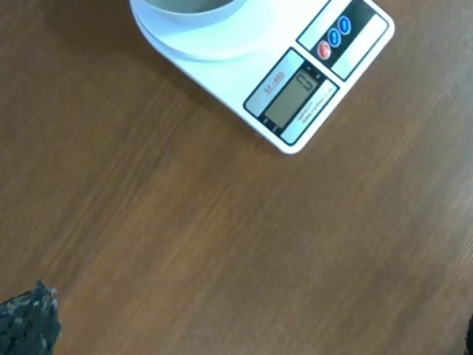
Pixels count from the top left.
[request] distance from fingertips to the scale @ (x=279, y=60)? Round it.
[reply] approximately 31 centimetres
